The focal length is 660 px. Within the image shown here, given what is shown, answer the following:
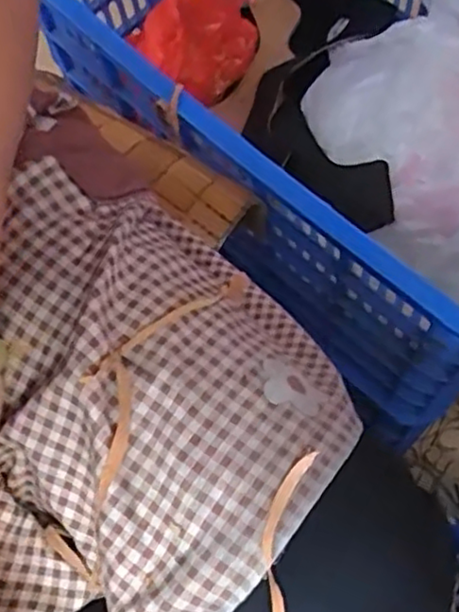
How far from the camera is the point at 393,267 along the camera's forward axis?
490 millimetres

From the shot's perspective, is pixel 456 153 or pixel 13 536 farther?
pixel 456 153

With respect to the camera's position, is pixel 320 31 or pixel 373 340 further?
pixel 320 31

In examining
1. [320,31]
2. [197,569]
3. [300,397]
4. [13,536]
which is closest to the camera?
[197,569]

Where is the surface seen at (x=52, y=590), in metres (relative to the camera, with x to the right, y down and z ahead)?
(-0.092, 0.148, 0.338)

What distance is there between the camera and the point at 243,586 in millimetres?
267

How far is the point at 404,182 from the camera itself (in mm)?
664

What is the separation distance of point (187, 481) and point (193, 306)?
3.77 inches

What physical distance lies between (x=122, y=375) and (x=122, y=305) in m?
0.042

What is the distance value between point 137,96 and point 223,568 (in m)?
0.500

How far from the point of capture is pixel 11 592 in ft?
1.094

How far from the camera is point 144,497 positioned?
298mm

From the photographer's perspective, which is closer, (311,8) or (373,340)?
(373,340)

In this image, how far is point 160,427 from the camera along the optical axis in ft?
0.988

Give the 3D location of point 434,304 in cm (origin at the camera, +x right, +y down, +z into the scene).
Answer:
(15.1, -0.1, 47.8)

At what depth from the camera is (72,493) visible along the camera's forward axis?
0.324 meters

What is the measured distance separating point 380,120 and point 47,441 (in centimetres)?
52.6

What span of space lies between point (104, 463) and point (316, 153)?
0.538 meters

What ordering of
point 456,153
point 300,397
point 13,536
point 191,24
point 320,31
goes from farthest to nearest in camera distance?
point 320,31 → point 191,24 → point 456,153 → point 13,536 → point 300,397

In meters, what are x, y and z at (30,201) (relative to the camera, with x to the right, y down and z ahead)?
(-0.104, -0.053, 0.372)

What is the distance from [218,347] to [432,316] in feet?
0.732

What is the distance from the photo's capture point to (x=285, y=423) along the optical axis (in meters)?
0.298

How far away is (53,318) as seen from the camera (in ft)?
1.122
